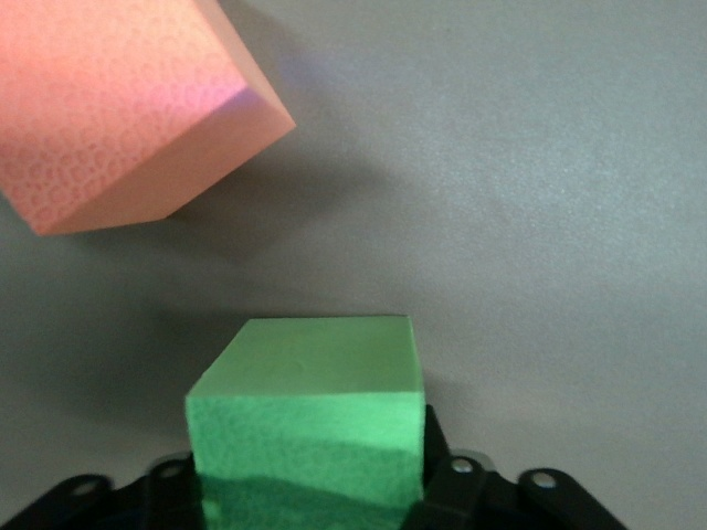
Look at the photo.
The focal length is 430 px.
Input: is the green block seen at (309, 424) more distant from the lens than pixel (643, 245)
a: Yes b: No
Output: b
Input: is pixel (248, 156) more distant from the lens than pixel (257, 102)
a: No b: Yes
Output: b
Input: is pixel (487, 219) more distant from the lens than pixel (529, 478)
a: Yes b: No
Output: a
